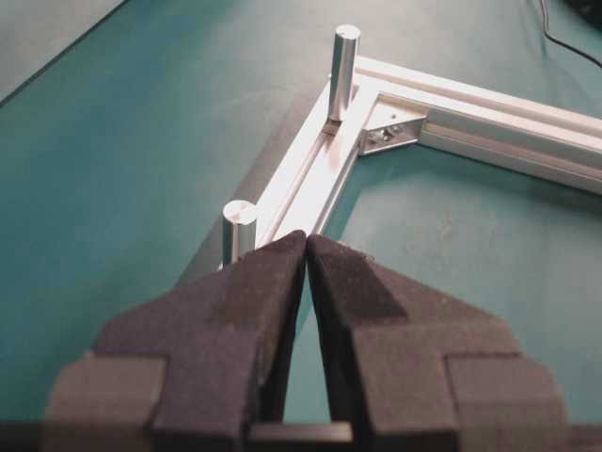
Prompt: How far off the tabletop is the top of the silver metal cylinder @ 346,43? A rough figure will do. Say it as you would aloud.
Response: eight centimetres

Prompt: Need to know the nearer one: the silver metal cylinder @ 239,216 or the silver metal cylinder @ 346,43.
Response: the silver metal cylinder @ 239,216

